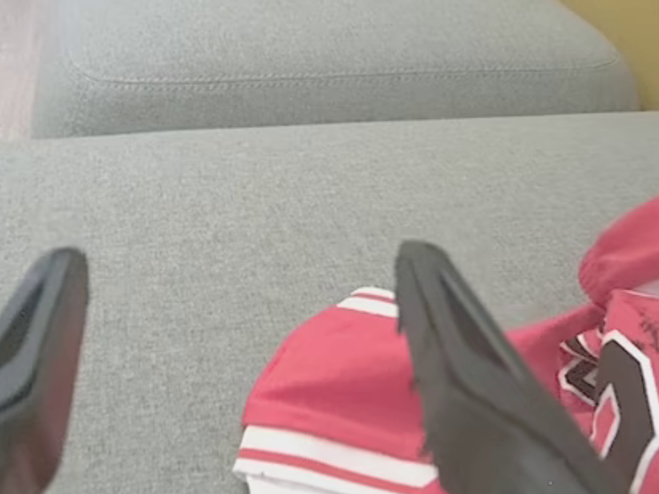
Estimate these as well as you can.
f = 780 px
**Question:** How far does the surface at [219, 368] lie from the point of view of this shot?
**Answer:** 30 cm

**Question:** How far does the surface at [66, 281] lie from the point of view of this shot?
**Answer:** 9 cm

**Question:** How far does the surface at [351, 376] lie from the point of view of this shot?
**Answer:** 27 cm

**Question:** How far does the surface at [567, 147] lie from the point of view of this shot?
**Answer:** 49 cm

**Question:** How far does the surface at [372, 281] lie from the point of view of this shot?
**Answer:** 35 cm

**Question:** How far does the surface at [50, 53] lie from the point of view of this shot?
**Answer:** 71 cm

